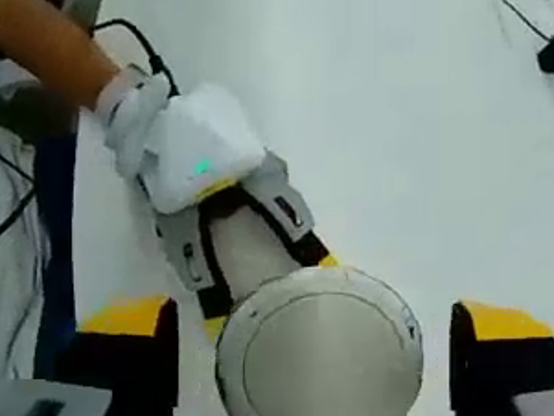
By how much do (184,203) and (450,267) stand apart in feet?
0.808

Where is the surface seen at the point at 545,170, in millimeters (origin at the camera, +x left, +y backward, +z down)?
(-295, -354, -28)

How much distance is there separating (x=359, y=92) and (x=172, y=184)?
23.1cm

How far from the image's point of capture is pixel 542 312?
1.062ft

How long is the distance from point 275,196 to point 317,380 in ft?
0.617

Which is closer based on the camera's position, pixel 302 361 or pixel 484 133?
pixel 302 361

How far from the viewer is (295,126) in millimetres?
352

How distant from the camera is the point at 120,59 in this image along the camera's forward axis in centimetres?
36.0

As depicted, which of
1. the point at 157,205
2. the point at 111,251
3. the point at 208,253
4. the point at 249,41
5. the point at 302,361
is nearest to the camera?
the point at 302,361

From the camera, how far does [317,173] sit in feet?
1.129

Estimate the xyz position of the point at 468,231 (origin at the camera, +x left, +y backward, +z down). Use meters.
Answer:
(-0.180, -0.339, 0.028)

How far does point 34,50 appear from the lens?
311mm

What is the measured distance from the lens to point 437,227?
33.8 cm

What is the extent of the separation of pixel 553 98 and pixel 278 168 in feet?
1.188

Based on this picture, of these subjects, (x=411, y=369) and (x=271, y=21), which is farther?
(x=271, y=21)

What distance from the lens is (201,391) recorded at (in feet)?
1.053

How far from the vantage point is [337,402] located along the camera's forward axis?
9.3 cm

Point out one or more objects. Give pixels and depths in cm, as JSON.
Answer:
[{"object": "cup lid", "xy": [319, 361], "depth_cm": 9.5}]
